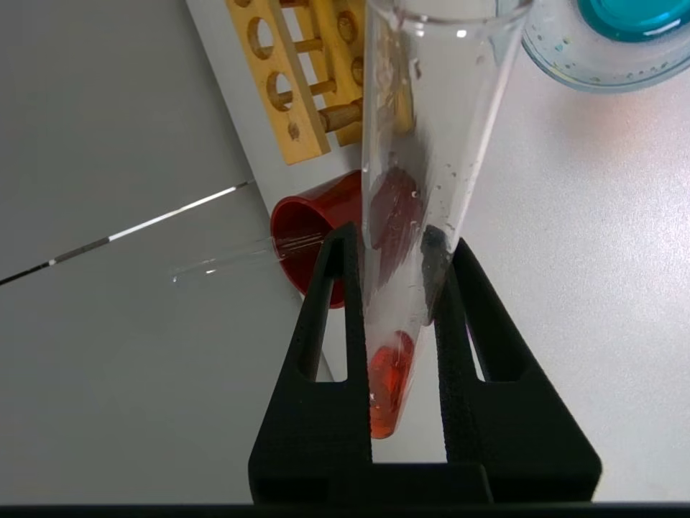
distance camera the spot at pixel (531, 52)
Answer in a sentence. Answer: The spot at pixel (531, 52) is at a depth of 0.208 meters.
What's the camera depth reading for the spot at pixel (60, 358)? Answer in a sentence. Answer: Judging by eye, the spot at pixel (60, 358) is 0.385 meters from the camera.
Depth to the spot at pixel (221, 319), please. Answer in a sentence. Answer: Looking through the camera, the spot at pixel (221, 319) is about 0.474 meters away.
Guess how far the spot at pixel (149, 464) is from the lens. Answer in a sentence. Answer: From the lens, the spot at pixel (149, 464) is about 0.430 meters away.
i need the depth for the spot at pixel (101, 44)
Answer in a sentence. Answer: From the lens, the spot at pixel (101, 44) is about 0.402 meters away.
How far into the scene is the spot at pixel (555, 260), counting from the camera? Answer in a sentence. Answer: The distance from the camera to the spot at pixel (555, 260) is 0.290 meters.
